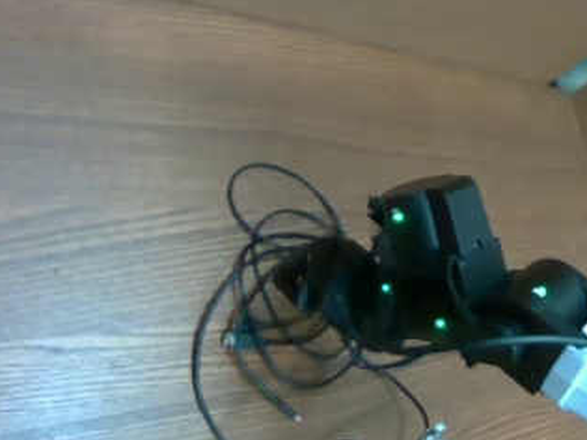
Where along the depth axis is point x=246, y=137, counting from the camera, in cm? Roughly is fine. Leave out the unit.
71
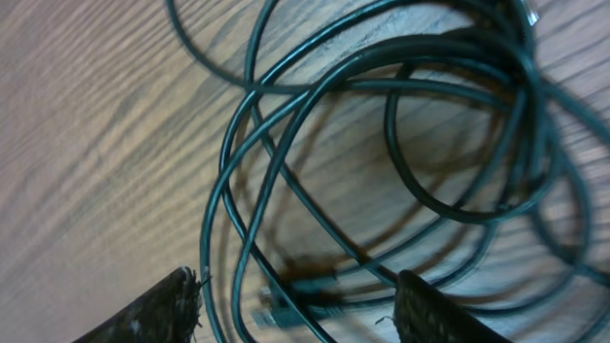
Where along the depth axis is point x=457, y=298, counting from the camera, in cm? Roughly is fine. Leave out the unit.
15
